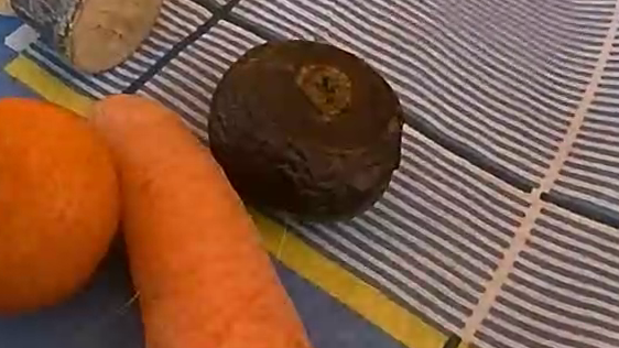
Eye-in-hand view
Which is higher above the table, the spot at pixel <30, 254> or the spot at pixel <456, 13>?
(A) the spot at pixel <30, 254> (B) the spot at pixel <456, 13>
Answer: A
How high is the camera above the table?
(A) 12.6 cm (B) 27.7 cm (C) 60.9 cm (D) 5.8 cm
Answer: A
